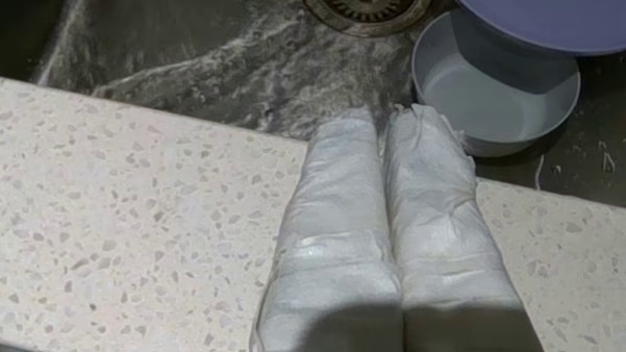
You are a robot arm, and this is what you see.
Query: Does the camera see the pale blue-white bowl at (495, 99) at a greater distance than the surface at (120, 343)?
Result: Yes
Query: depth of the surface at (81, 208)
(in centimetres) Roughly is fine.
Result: 25 cm
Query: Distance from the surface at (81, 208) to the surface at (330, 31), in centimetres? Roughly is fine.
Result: 34 cm
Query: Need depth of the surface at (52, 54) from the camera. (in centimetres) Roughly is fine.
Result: 53 cm
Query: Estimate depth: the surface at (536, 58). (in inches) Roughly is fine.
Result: 19 in
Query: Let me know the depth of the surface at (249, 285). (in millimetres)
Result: 230 mm
